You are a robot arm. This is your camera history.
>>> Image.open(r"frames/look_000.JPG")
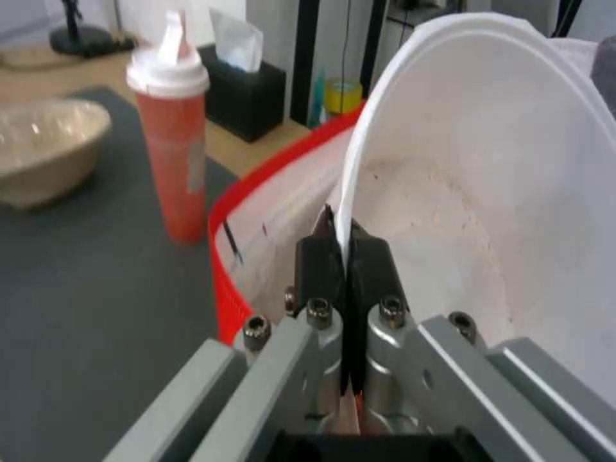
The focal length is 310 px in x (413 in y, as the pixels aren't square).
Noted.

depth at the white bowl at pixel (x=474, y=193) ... 21.1 cm
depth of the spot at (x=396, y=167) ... 20.0 cm
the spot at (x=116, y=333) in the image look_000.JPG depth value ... 36.6 cm
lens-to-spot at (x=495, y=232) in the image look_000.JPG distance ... 21.3 cm
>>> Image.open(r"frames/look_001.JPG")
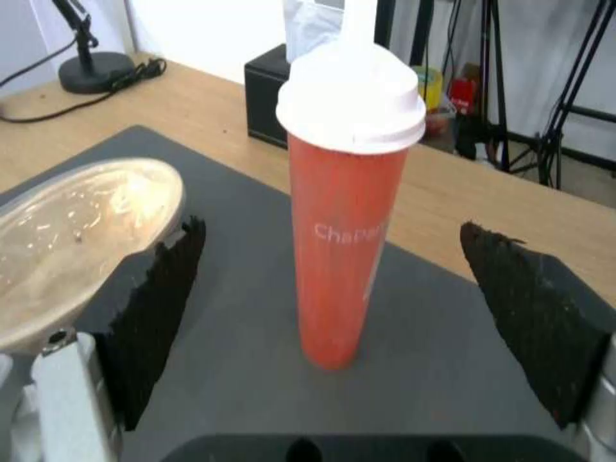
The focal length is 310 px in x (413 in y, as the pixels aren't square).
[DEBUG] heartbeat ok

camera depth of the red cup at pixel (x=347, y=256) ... 20.2 cm
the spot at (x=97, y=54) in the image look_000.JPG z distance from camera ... 84.3 cm
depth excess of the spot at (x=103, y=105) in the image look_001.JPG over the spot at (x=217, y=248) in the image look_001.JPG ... 23.8 cm
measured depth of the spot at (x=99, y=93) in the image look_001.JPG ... 64.6 cm
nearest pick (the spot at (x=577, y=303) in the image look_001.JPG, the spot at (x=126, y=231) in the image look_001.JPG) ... the spot at (x=577, y=303) in the image look_001.JPG
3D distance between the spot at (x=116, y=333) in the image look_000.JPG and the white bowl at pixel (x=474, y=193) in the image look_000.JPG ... 39.0 cm
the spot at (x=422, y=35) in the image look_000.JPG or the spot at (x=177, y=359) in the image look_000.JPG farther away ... the spot at (x=177, y=359) in the image look_000.JPG
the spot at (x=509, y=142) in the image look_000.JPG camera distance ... 19.0 cm
